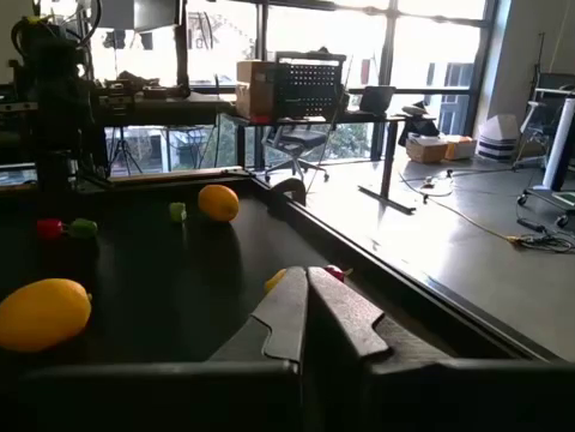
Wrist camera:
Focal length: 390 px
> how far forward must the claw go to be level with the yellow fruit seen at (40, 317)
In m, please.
Looks like 0.169 metres.
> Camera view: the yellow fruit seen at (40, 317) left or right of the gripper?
Confirmed: left.
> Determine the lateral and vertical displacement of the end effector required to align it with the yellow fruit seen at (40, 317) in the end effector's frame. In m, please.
It's 0.202 metres left and 0.131 metres down.
